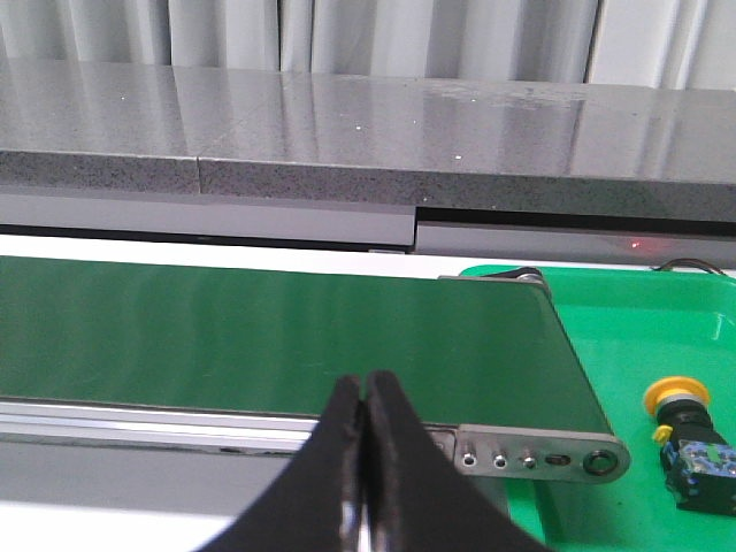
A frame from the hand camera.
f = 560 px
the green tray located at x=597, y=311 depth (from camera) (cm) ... 50.1
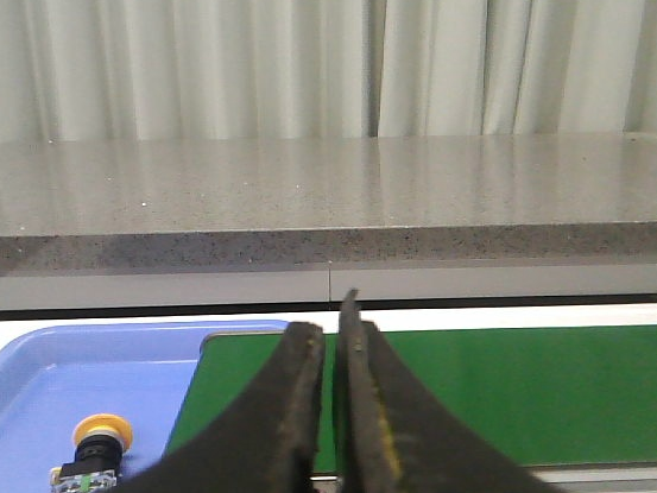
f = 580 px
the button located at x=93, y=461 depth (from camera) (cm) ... 37.3
